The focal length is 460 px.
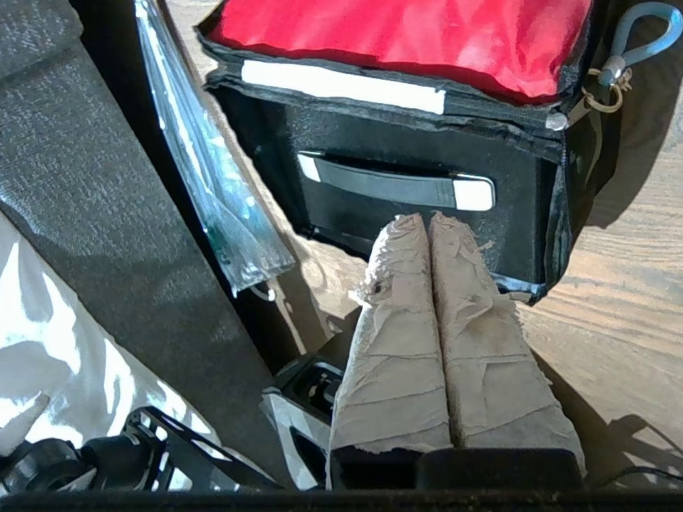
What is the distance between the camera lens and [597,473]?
69.6 cm

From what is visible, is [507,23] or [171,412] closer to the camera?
[507,23]

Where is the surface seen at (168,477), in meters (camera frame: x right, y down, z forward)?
(-0.263, 0.342, 0.729)

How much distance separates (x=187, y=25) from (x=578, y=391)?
759mm

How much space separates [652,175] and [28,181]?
2.491 feet

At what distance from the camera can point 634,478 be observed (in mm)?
624

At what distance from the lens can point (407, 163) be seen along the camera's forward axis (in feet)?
1.10

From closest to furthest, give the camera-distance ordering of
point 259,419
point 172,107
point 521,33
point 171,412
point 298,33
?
point 521,33, point 298,33, point 172,107, point 171,412, point 259,419

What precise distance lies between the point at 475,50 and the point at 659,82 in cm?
19.7

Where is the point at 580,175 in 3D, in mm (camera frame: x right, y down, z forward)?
(139, -47, 252)

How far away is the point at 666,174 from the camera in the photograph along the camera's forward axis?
371 mm

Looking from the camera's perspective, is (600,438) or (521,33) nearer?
(521,33)

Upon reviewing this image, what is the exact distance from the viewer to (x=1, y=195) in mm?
651

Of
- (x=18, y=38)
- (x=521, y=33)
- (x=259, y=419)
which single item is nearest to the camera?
(x=521, y=33)

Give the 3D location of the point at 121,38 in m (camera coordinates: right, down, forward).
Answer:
(-0.323, -0.323, 0.711)

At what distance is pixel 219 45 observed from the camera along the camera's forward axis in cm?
35.4

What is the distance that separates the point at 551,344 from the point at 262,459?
2.913ft

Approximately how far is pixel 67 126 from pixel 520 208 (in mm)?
657

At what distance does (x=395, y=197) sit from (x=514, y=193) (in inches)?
3.88

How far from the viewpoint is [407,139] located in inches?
12.40

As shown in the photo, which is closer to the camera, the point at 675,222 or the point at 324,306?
the point at 675,222

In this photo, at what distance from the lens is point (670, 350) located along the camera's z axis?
47.3cm

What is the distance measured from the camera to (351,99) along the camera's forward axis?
0.952ft
